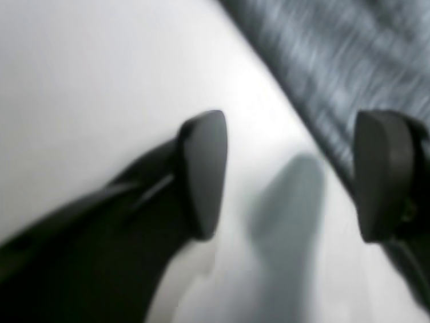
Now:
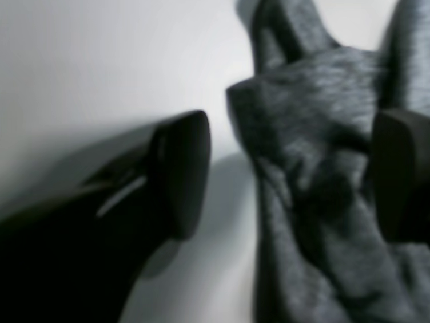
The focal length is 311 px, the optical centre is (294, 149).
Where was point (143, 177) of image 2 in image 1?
on the gripper
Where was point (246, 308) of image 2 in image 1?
out of view
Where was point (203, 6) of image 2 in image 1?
out of view
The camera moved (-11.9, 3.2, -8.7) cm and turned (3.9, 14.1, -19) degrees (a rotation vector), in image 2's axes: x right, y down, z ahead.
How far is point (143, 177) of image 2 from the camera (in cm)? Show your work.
Same point in image 1: it moves with the camera, so can't triangulate
Depth by eye ≈ 7.2 cm
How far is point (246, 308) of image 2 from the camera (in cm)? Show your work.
Same point in image 1: out of view, so can't triangulate
Depth by eye ≈ 13.1 cm
